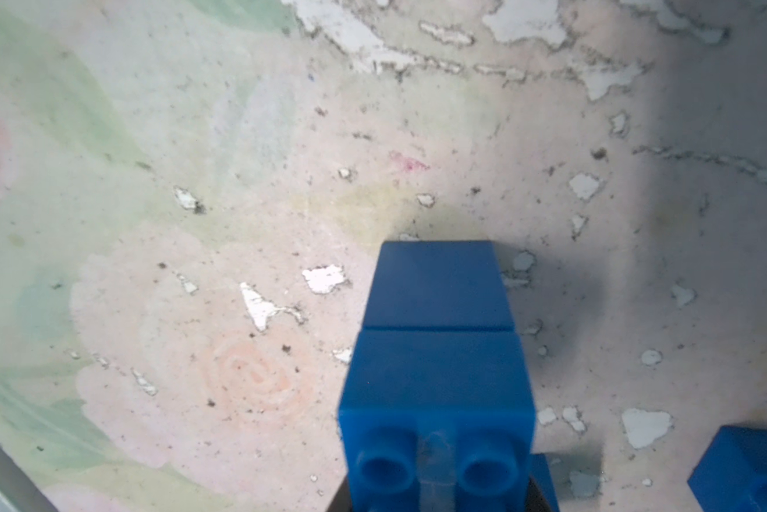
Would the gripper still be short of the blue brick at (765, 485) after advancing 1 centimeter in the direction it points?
Yes

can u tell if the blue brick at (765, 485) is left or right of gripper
Right

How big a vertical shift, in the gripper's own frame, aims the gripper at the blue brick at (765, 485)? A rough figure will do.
Down by 3 centimeters

